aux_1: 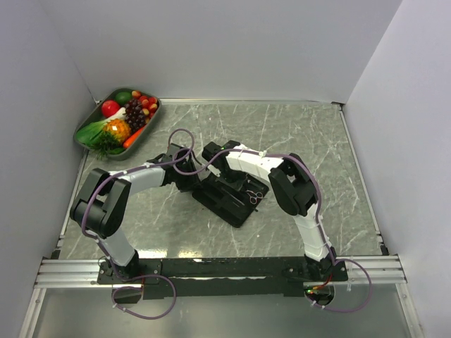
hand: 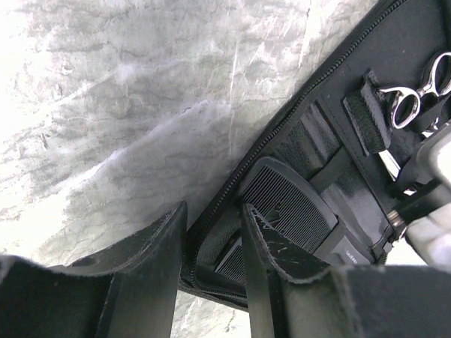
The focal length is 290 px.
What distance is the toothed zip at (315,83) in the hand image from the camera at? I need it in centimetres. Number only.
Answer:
14.9
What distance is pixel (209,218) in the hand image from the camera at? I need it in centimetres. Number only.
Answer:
15.3
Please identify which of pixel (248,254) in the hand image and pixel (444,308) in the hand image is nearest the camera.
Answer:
pixel (444,308) in the hand image
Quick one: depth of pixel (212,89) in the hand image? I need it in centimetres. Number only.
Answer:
12.9
